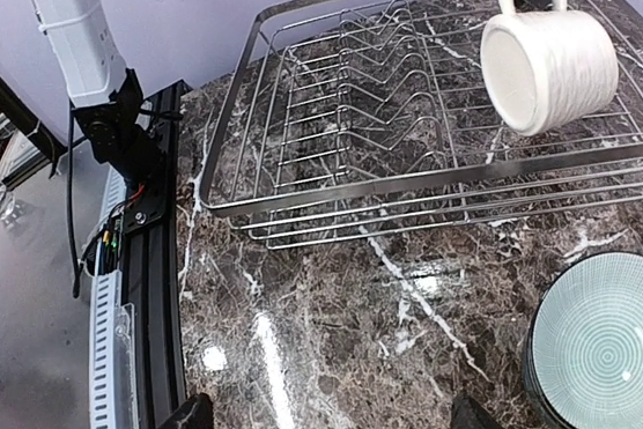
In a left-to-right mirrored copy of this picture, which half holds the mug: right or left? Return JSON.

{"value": "left"}

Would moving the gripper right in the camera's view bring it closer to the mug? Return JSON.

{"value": "yes"}

